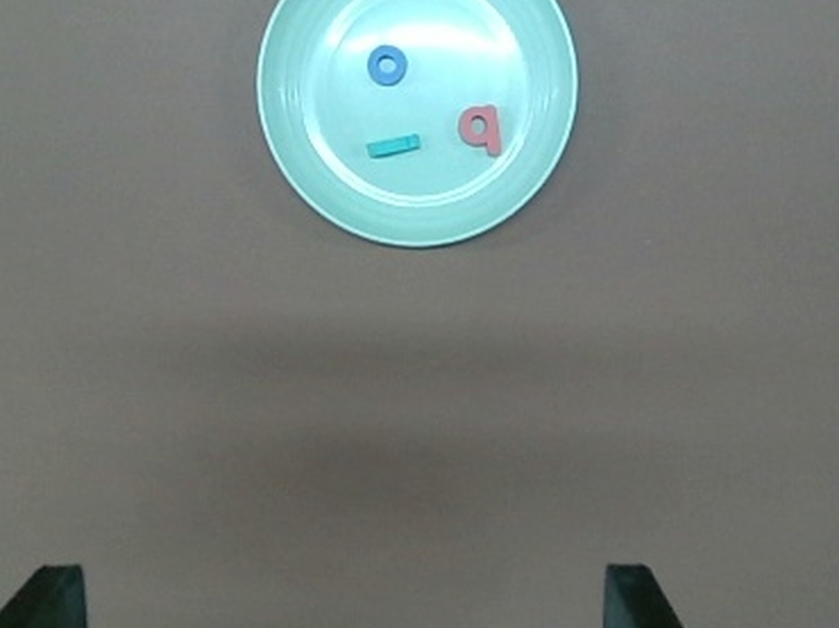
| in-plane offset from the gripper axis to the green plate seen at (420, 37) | right: 0.02 m and up: 0.16 m |
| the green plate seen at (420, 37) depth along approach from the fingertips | 0.41 m |
